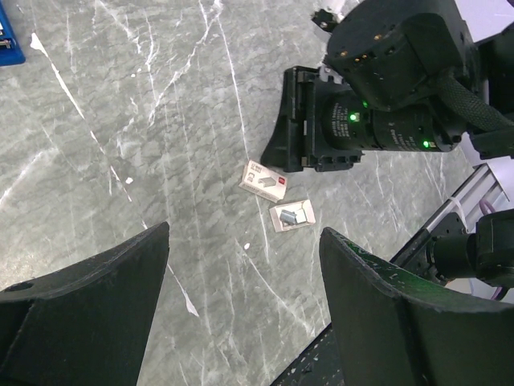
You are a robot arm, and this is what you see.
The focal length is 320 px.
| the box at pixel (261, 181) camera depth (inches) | 14.7 |
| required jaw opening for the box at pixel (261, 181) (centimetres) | 3.4 |
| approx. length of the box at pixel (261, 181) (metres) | 0.056 |
